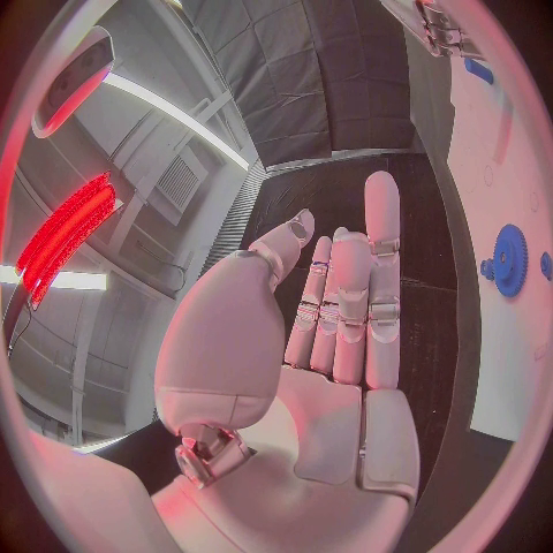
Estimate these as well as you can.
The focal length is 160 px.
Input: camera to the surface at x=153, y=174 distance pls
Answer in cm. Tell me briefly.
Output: Estimated at 102.4 cm.
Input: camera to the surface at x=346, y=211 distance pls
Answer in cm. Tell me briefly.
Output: Estimated at 83.6 cm.
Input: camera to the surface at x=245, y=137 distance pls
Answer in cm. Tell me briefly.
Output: Estimated at 196.6 cm.
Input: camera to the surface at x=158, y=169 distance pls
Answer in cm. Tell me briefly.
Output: Estimated at 104.8 cm.
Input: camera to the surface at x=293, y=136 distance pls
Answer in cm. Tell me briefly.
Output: Estimated at 101.6 cm.
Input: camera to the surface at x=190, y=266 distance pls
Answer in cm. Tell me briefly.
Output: Estimated at 148.0 cm.
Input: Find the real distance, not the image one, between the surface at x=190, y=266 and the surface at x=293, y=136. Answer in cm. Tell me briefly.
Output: Around 137.2 cm.
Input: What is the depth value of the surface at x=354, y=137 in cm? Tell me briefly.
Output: About 91.1 cm from the camera.
